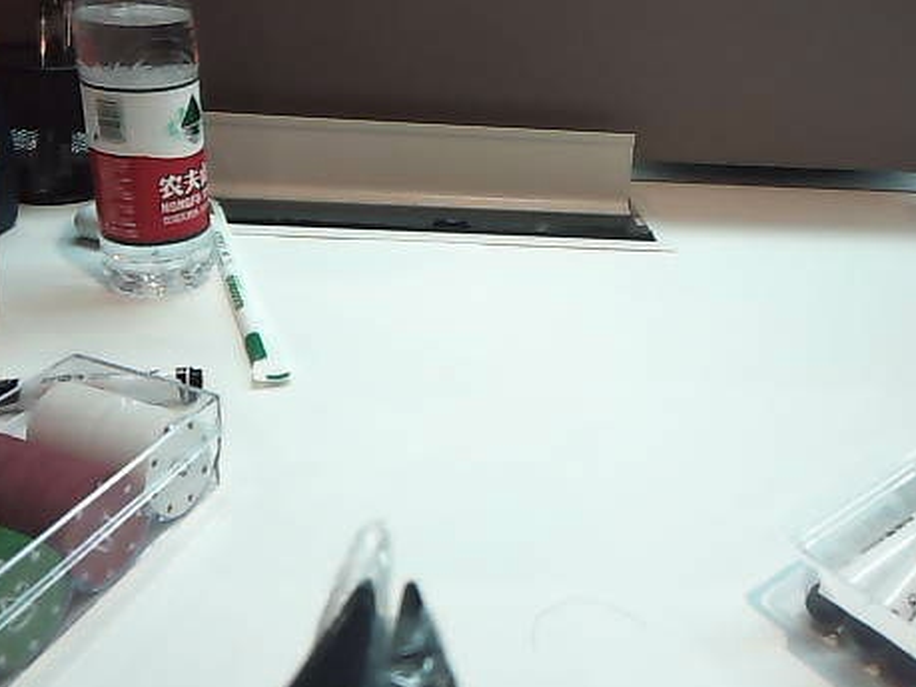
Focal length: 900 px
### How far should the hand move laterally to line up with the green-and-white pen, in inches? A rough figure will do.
Left by 4 inches.

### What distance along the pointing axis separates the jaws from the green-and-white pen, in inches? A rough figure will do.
12 inches.

